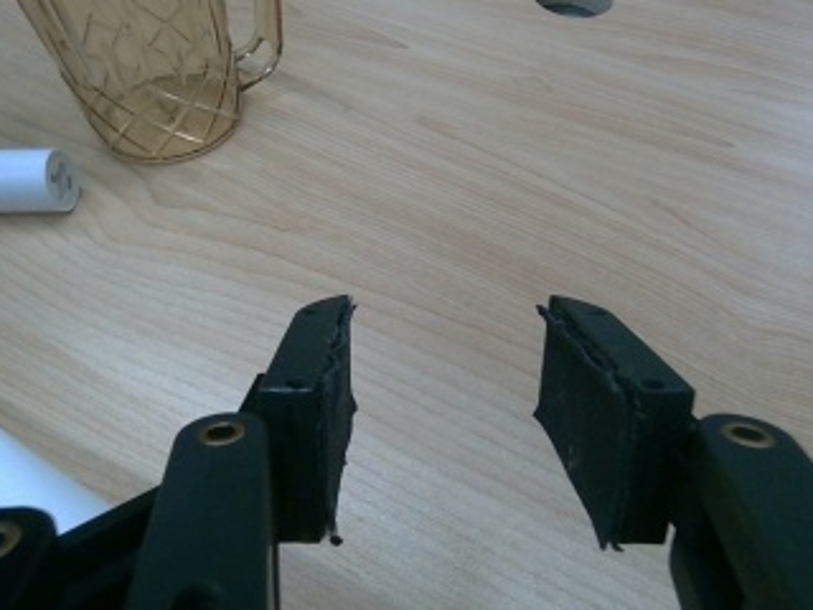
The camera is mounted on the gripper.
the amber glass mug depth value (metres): 0.226
